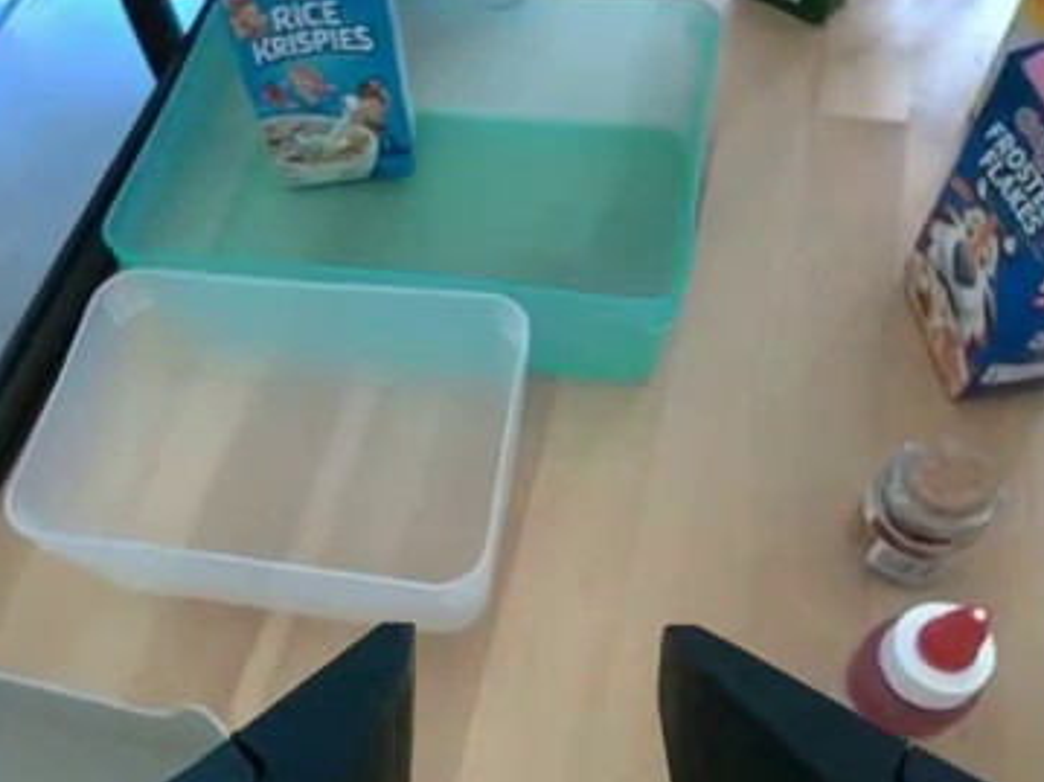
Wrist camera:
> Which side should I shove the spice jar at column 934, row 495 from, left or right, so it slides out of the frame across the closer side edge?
left
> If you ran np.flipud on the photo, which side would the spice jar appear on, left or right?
right
